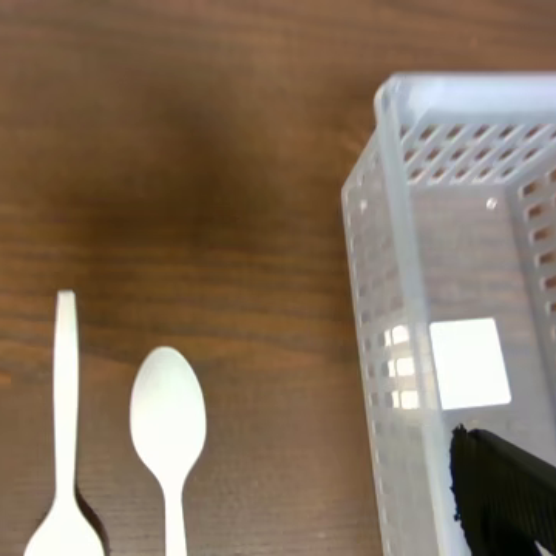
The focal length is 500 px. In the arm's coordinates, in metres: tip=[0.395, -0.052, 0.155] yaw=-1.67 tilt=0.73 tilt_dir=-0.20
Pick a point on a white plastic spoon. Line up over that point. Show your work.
White plastic spoon: at (166, 402)
Going straight down, the gripper lands at: (179, 433)
Gap right in the picture ≈ -0.007 m
Gap up in the picture ≈ 0.014 m
Picture right, in the arm's axes = (cos(yaw), sin(yaw)) = (cos(-1.67), sin(-1.67)) = (-0.099, -0.995)
Picture up, in the arm's axes = (-sin(yaw), cos(yaw)) = (0.995, -0.099)
Move = gap right × picture right + gap up × picture up = -0.007 × (-0.099, -0.995) + 0.014 × (0.995, -0.099) = (0.015, 0.006) m
Goal = tip + move = (0.395, -0.052) + (0.015, 0.006) = (0.410, -0.046) m
Distance to move = √(0.015² + 0.006²) = 0.016 m
Lined up to begin with (within 0.02 m)? 0.016 < 0.02, so yes
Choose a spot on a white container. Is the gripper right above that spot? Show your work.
White container: at (522, 209)
Going straight down, the gripper lands at: (179, 433)
Gap right in the picture ≈ 0.197 m
Gap up in the picture ≈ 0.127 m
Picture right, in the arm's axes = (cos(yaw), sin(yaw)) = (cos(-1.67), sin(-1.67)) = (-0.099, -0.995)
Picture up, in the arm's axes = (-sin(yaw), cos(yaw)) = (0.995, -0.099)
Move = gap right × picture right + gap up × picture up = 0.197 × (-0.099, -0.995) + 0.127 × (0.995, -0.099) = (0.107, -0.209) m
Goal = tip + move = (0.395, -0.052) + (0.107, -0.209) = (0.502, -0.261) m
Distance to move = √(0.107² + (-0.209)²) = 0.235 m
Lined up (within 0.02 m)? 0.235 ≥ 0.02, so no
